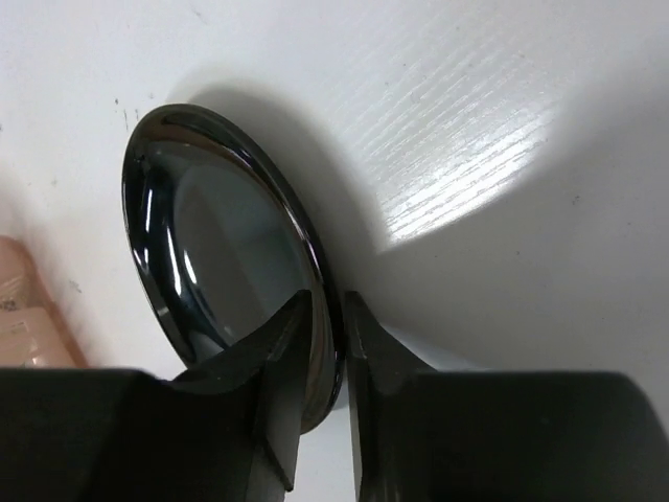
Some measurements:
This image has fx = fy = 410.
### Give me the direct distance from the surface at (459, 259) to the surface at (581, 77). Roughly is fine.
5 cm.

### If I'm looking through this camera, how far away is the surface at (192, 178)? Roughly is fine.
18 cm.

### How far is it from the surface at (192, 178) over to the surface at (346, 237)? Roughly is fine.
8 cm.

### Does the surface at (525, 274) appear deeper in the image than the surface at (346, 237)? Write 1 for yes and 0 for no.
0

